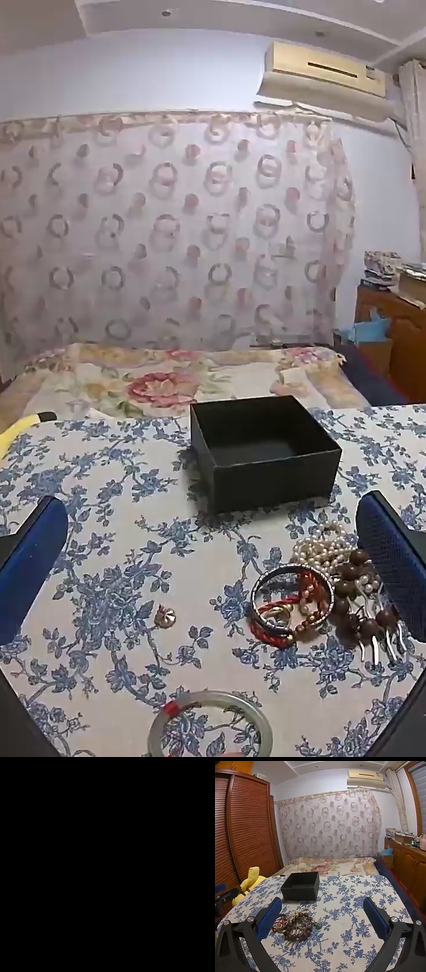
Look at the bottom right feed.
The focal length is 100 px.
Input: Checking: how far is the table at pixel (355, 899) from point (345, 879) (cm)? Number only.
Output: 14.6
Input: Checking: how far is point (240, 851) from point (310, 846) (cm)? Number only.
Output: 163.9
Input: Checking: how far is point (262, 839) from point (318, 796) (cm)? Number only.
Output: 155.3
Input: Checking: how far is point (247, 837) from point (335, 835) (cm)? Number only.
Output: 170.8
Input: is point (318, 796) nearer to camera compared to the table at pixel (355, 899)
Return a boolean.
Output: False
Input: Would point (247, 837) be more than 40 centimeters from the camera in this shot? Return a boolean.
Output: True
